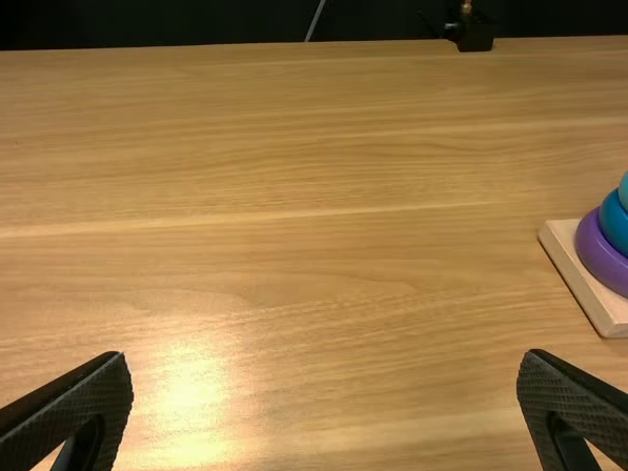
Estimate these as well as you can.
Depth ordering question: the spot at pixel (468,436) in front of the spot at pixel (405,100) relative to the camera? Yes or no?
yes
Please compute the straight-line distance between the spot at pixel (588,202) and the spot at pixel (468,436). Measure in centimetres.
22.8
How far is the spot at pixel (291,220) from where the picture was taken, in centimetres?
30.7
